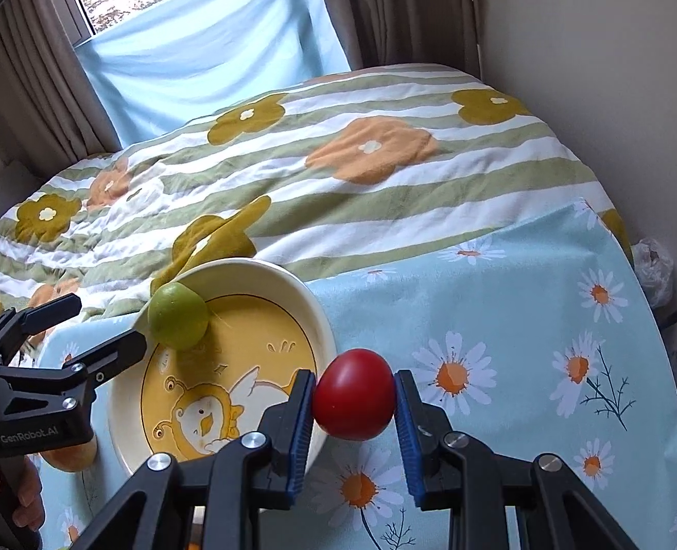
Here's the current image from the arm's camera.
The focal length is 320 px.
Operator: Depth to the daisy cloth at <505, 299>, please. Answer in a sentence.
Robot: The range from the camera to the daisy cloth at <505, 299> is 0.217 meters.
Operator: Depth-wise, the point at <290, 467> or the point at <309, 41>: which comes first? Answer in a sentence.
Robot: The point at <290, 467> and the point at <309, 41> differ in depth, and the closer of them is the point at <290, 467>.
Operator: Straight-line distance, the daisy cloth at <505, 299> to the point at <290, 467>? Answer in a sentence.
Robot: As the crow flies, the daisy cloth at <505, 299> to the point at <290, 467> is 0.208 meters.
